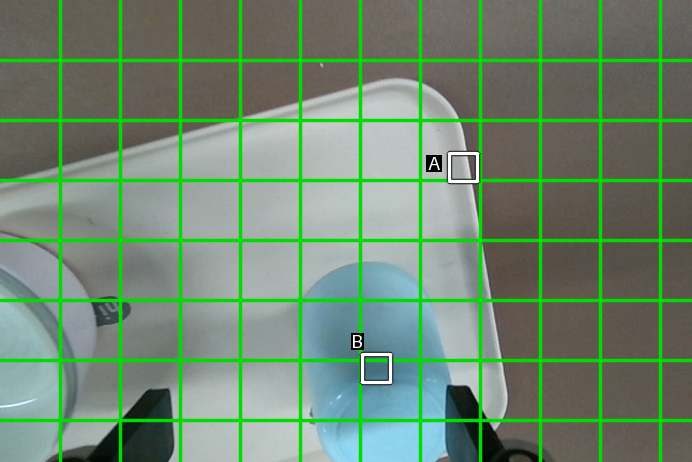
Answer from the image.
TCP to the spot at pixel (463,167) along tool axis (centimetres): 8.0
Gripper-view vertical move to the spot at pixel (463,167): up
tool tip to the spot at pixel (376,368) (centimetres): 2.7
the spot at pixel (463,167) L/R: right
